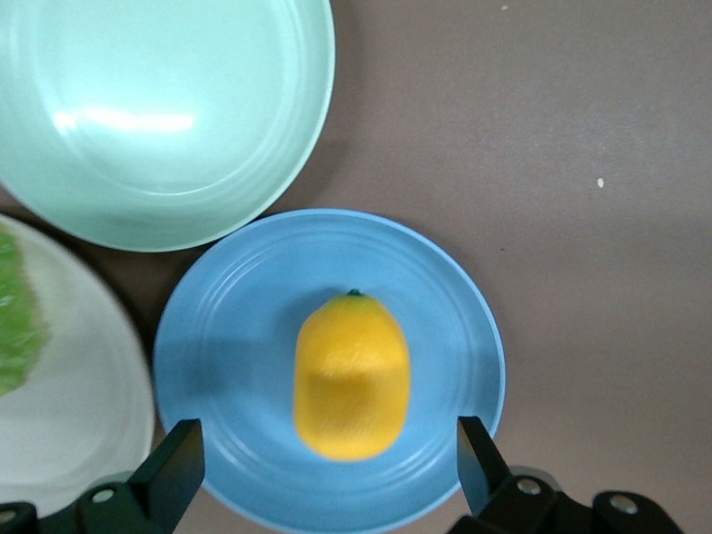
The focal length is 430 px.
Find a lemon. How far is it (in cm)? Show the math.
Position in the image: (353, 376)
Endpoints: (352, 293), (352, 461)
Span in pixels = 461 − 293 = 168 px
Actual span ≈ 8.6 cm
Distance = focal length × actual span / span in pixels = 430 × 8.6 / 168 = 22.0 cm
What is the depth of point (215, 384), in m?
0.264
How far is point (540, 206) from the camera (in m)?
0.247
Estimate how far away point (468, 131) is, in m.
0.240
